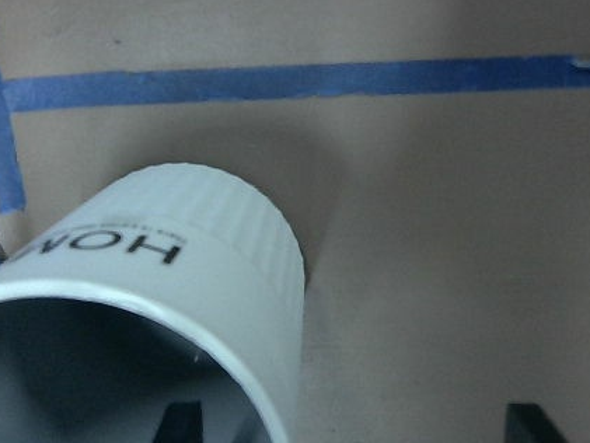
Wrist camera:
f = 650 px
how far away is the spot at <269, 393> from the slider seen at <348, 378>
slider not visible
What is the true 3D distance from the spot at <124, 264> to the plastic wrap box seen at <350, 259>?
no plastic wrap box visible
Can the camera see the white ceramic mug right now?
yes
